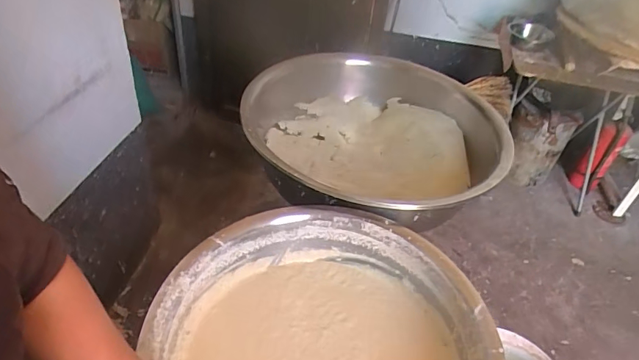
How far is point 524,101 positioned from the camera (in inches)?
75.01

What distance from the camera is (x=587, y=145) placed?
6.359 ft

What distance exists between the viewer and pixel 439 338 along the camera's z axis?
792mm

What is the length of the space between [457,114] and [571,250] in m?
0.89

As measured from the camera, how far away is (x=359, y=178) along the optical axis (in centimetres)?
116.8

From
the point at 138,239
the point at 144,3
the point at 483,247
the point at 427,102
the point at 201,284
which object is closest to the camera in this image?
the point at 201,284

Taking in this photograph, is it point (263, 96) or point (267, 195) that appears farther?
point (267, 195)

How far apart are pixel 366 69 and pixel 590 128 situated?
118.4 centimetres

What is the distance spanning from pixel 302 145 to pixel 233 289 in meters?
0.56

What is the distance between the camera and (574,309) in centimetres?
155.8

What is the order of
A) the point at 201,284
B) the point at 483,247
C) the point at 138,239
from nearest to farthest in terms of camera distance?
the point at 201,284 < the point at 138,239 < the point at 483,247

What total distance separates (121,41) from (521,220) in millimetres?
1679

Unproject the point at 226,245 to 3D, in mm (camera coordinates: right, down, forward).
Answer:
(-177, 123, 819)

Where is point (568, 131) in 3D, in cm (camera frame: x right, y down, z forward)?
(106.4, -20.5, 184.0)

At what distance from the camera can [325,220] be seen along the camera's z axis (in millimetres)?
878

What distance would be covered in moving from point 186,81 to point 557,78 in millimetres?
1791

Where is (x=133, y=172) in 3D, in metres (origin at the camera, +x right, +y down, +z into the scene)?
(-0.604, -0.025, 1.400)

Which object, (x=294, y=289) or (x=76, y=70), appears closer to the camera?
(x=294, y=289)

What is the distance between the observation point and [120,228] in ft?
4.64

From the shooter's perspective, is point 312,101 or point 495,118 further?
point 312,101

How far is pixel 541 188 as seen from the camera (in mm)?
2021

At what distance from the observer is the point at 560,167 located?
6.613ft

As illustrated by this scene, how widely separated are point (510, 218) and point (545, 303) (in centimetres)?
41.8
